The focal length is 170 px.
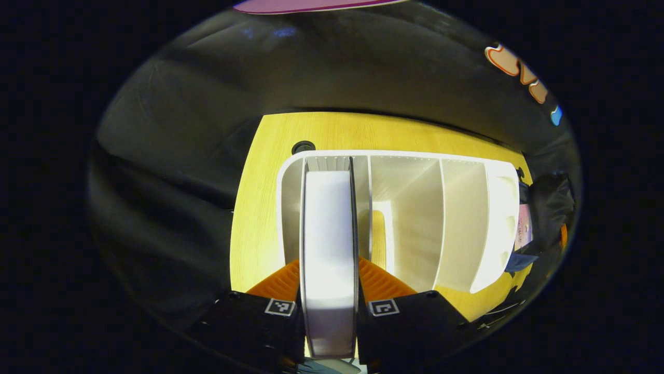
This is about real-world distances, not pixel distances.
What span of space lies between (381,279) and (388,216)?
235 mm

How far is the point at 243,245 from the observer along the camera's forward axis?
0.290 metres

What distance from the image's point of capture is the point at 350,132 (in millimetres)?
374

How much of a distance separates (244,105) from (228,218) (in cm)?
44.1

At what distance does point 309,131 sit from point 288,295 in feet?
1.230

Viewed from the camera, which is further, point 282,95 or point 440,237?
point 282,95

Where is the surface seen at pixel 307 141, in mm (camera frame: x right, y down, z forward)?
(-55, -125, 360)

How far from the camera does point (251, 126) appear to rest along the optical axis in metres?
0.373

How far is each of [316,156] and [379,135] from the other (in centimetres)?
28.5

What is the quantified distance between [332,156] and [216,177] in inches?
16.91

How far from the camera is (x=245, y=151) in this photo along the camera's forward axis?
1.379 ft

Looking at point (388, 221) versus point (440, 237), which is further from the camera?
point (388, 221)

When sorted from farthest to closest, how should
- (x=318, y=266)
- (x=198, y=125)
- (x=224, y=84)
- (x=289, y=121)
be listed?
(x=289, y=121), (x=198, y=125), (x=224, y=84), (x=318, y=266)

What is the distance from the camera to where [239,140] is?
378 mm

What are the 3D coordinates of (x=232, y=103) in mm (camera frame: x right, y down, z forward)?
(-219, -218, 272)

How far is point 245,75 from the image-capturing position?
20.4 centimetres

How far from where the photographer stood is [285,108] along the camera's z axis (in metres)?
0.344

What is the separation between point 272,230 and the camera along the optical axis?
0.302m

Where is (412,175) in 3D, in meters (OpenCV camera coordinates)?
(0.107, -0.021, 0.200)

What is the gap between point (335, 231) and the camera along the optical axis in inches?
4.47

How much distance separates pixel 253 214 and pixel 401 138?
0.396 metres

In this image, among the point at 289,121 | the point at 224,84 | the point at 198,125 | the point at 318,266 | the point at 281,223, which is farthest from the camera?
the point at 289,121
